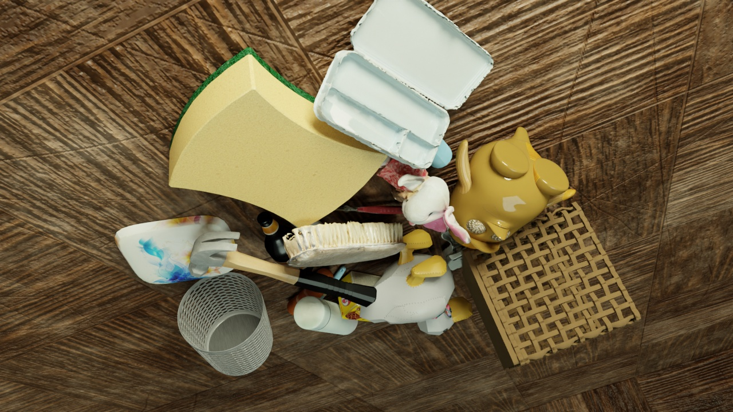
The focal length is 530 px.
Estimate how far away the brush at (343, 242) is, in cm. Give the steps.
Edge pixels: (284, 248), (403, 235)
Real size across the line of sight ~ 20.1 cm
Apparent size = sqrt((403 - 284)**2 + (248 - 235)**2) = 120 px
Depth = focal length * real size / apparent size = 530 * 20.1 / 120 = 88.8 cm
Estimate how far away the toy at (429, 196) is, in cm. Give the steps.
Edge pixels: (388, 161), (470, 242)
Real size across the line of sight ~ 17.6 cm
Apparent size = sqrt((470 - 388)**2 + (242 - 161)**2) = 115 px
Depth = focal length * real size / apparent size = 530 * 17.6 / 115 = 81.1 cm
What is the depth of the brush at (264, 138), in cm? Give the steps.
Edge pixels: (192, 94), (336, 208)
Real size across the line of sight ~ 25.0 cm
Apparent size = sqrt((336 - 192)**2 + (208 - 94)**2) = 184 px
Depth = focal length * real size / apparent size = 530 * 25.0 / 184 = 72.0 cm
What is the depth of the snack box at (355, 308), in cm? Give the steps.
Edge pixels: (361, 272), (353, 320)
Real size across the line of sight ~ 10.3 cm
Apparent size = sqrt((361 - 353)**2 + (320 - 272)**2) = 49 px
Depth = focal length * real size / apparent size = 530 * 10.3 / 49 = 111.4 cm
